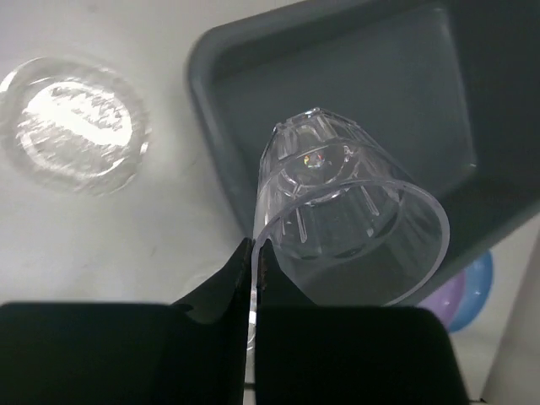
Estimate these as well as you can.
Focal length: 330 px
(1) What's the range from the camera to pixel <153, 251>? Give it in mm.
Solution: That's 425 mm.
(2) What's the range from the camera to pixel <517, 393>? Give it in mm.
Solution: Roughly 724 mm.
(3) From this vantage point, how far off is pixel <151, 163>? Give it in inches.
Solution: Approximately 16.0 in.
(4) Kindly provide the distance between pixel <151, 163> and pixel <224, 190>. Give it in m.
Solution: Roughly 0.153 m.
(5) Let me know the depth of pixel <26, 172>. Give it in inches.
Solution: It's about 14.1 in away.
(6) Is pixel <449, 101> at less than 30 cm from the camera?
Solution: no
